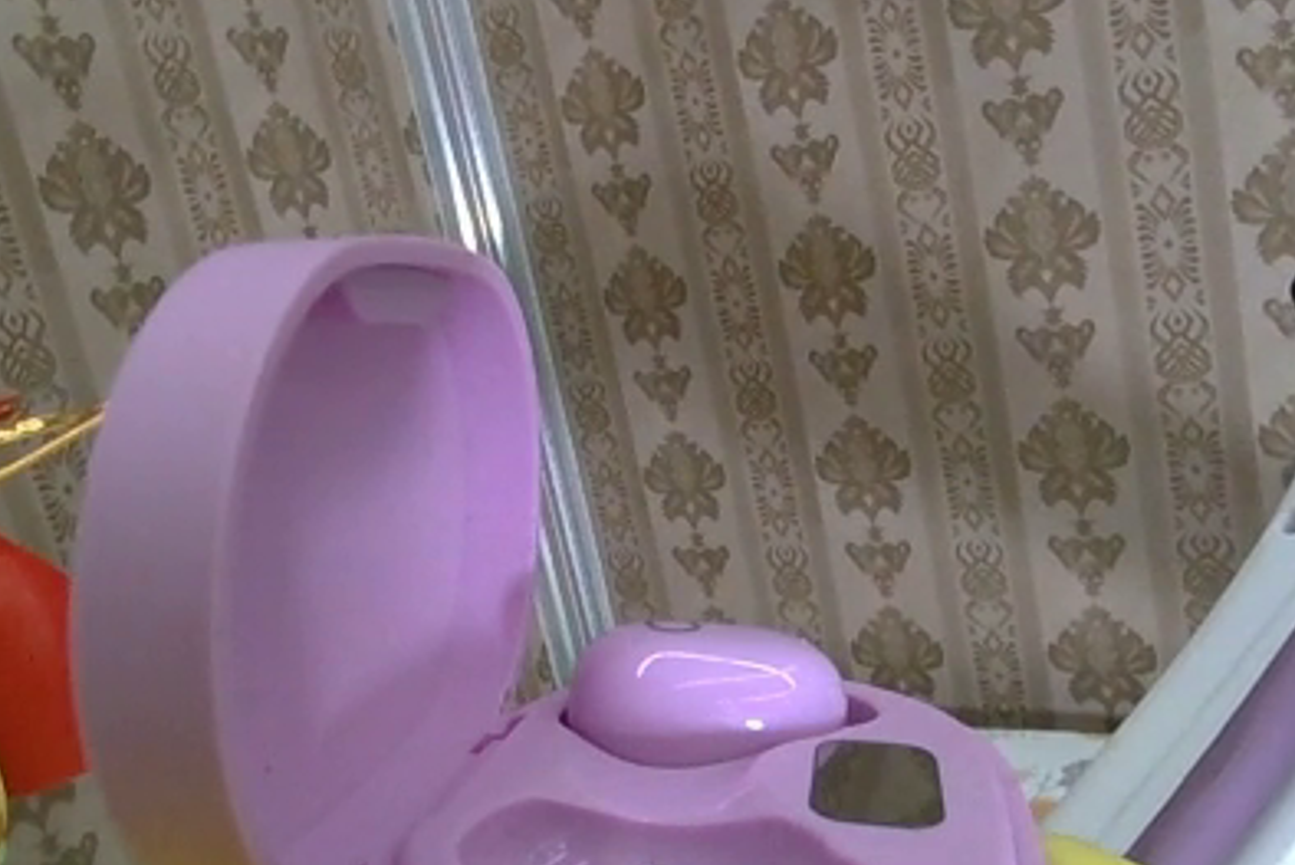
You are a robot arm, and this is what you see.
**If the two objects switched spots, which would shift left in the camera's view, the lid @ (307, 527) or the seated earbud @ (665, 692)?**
the seated earbud

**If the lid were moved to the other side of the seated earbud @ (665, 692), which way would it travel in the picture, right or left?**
right

